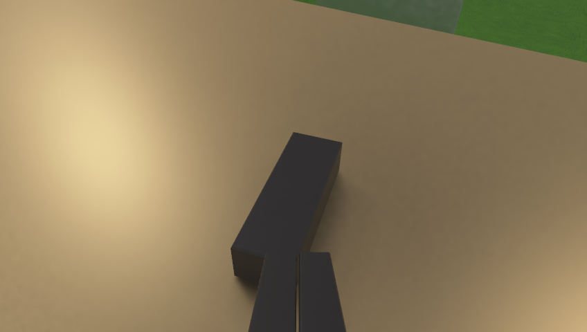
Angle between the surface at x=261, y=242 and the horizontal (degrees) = 0
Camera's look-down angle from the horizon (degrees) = 42
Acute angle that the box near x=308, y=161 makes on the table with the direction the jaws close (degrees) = 73
